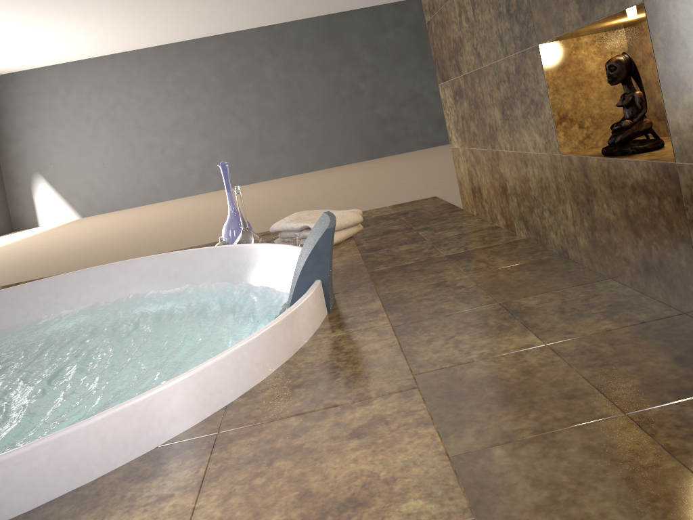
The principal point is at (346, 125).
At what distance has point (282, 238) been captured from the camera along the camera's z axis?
2362mm

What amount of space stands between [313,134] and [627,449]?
8788 millimetres

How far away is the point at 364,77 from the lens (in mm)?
9697

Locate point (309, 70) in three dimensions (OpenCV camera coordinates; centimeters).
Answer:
(-61, -91, 964)

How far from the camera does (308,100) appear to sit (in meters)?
9.63

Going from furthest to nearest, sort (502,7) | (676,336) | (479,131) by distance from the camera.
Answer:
(479,131) > (502,7) > (676,336)

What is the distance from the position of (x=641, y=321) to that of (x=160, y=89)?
9.00 m

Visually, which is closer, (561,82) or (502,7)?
(561,82)

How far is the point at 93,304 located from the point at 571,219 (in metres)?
1.82

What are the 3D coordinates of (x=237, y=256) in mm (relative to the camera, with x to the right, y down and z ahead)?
(-418, 503, 2236)

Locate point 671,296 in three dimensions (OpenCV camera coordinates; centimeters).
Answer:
(77, 41, 139)

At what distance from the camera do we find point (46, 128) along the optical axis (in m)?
9.36

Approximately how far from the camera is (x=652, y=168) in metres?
1.36

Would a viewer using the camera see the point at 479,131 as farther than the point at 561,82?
Yes

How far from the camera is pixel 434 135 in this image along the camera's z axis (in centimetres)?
975

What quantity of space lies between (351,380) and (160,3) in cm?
672

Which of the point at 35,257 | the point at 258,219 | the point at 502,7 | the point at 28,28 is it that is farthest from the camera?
the point at 28,28

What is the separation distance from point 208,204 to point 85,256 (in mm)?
2591

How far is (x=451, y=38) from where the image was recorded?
2.84 metres

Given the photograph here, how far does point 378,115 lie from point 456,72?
269 inches

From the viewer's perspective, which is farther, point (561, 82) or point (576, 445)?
point (561, 82)

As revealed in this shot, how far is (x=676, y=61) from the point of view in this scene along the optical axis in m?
1.20

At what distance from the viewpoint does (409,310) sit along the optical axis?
68.7 inches
